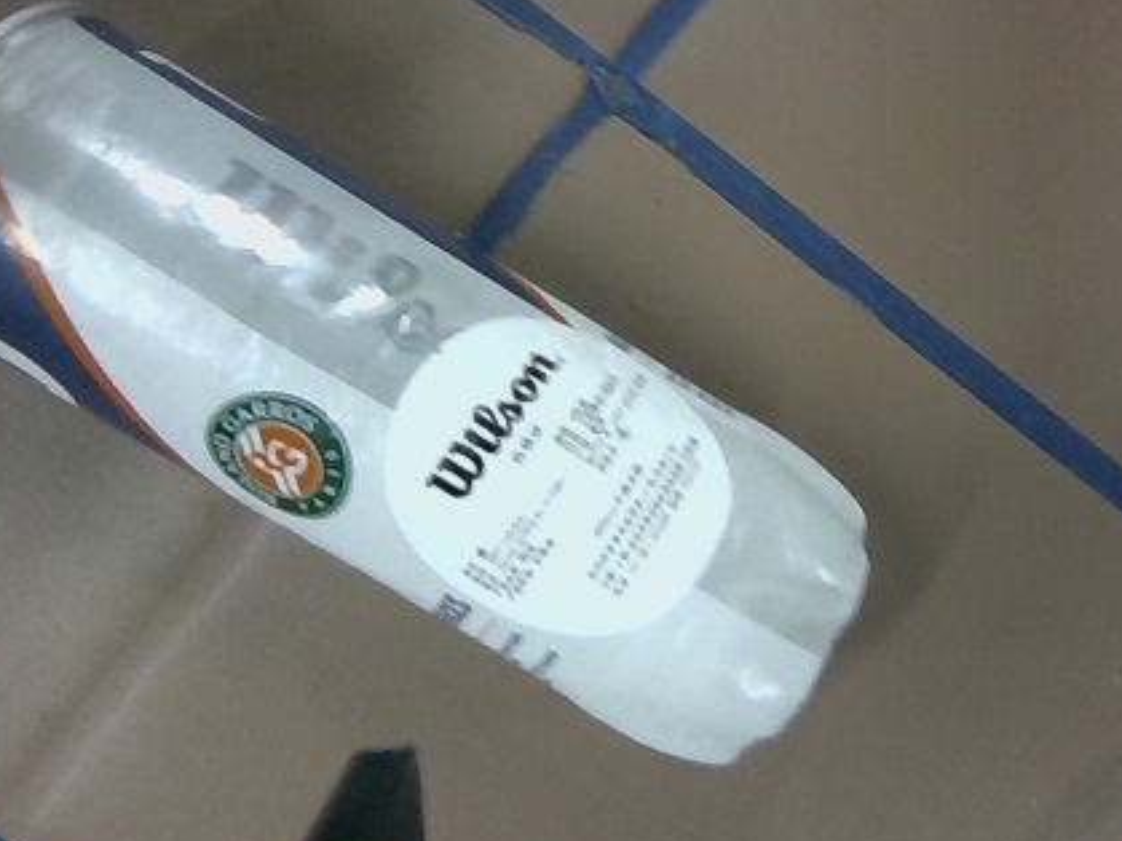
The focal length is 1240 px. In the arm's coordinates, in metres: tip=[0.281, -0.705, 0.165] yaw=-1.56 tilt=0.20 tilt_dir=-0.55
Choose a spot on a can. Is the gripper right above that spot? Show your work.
Can: at (70, 202)
Going straight down, the gripper lands at: (711, 647)
Gap right in the picture ≈ -0.124 m
Gap up in the picture ≈ 0.089 m
Picture right, in the arm's axes = (cos(yaw), sin(yaw)) = (cos(-1.56), sin(-1.56)) = (0.011, -1.000)
Picture up, in the arm's axes = (-sin(yaw), cos(yaw)) = (1.000, 0.011)
Move = gap right × picture right + gap up × picture up = -0.124 × (0.011, -1.000) + 0.089 × (1.000, 0.011) = (0.088, 0.125) m
Goal = tip + move = (0.281, -0.705) + (0.088, 0.125) = (0.369, -0.580) m
Distance to move = √(0.088² + 0.125²) = 0.153 m
Lined up (within 0.02 m)? 0.153 ≥ 0.02, so no
